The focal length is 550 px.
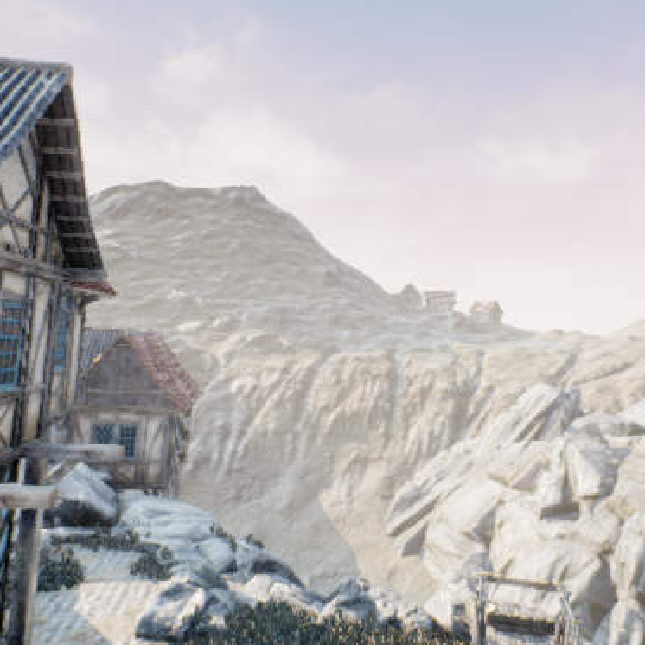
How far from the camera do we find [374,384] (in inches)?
2345

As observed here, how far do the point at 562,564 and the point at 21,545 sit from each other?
89.1 feet

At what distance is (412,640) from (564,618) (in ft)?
9.91

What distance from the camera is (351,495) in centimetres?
4511

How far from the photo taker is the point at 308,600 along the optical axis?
13.1 m

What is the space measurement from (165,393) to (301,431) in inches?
1259

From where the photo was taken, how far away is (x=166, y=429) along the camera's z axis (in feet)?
73.4

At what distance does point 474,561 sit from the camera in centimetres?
3333

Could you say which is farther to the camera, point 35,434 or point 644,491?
point 644,491

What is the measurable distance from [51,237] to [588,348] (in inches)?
2792

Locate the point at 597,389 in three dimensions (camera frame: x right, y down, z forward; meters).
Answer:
(25.81, 6.21, 50.95)

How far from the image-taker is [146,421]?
73.1 feet

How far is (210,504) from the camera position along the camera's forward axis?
43630 mm

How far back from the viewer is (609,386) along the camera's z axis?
2010 inches

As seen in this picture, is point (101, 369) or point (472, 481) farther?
point (472, 481)

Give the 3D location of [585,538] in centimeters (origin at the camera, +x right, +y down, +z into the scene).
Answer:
(1396, 1135, 2938)

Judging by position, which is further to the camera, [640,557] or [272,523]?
[272,523]

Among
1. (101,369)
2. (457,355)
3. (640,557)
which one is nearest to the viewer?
(101,369)

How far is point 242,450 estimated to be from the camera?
162ft

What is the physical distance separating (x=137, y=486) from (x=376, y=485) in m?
27.2

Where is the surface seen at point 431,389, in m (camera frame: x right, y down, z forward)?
(11.55, 6.93, 58.02)

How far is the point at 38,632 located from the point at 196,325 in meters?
65.5

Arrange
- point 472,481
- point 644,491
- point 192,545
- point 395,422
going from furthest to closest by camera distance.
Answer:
point 395,422 → point 472,481 → point 644,491 → point 192,545
